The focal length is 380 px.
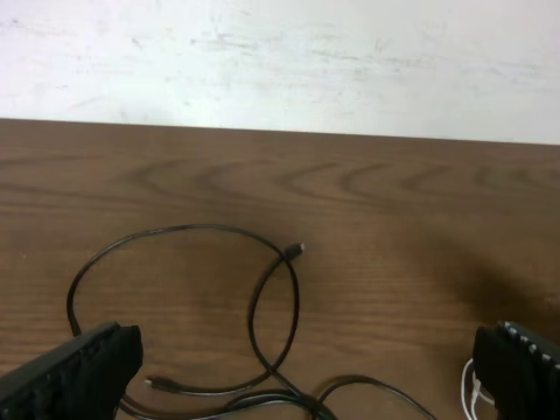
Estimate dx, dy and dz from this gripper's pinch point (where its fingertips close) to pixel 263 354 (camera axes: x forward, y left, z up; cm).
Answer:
(31.1, 2.4, -12.0)

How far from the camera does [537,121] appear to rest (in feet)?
2.056

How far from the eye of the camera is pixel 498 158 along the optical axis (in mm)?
644

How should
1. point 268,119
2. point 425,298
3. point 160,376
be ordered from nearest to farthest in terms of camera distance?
point 160,376 → point 425,298 → point 268,119

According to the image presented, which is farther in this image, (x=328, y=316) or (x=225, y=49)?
(x=225, y=49)

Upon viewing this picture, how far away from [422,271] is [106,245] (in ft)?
1.292

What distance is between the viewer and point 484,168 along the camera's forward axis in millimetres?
622

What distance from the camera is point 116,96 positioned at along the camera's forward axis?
528 mm

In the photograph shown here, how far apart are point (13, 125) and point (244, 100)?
0.313 meters

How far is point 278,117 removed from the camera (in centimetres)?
57.9

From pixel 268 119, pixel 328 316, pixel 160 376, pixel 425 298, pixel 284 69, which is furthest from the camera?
pixel 268 119

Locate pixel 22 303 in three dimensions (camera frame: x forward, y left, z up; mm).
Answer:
(408, 262, -96)

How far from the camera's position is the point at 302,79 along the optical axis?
1.730 ft

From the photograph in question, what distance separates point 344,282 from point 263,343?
0.408 ft

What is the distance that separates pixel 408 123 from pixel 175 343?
47.4 centimetres

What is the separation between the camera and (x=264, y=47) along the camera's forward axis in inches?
19.02

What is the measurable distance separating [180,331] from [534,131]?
670 mm

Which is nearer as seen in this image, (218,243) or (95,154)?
(218,243)

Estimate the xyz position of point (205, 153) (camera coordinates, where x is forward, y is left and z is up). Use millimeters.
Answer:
(557, 105, 82)

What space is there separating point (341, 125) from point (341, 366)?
0.365m

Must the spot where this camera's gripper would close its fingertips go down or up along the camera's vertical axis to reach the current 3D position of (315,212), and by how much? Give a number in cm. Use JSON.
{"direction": "up", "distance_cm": 3.0}

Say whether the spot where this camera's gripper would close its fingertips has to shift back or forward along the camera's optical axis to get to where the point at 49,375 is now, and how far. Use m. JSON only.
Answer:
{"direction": "back", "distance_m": 0.024}

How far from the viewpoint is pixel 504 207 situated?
0.576 m

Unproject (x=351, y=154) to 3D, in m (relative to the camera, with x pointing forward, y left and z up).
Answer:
(0.597, -0.115, 0.088)

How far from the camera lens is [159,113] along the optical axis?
558 mm

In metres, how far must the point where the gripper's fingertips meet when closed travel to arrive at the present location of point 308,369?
0.337

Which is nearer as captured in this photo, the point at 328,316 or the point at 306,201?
the point at 328,316
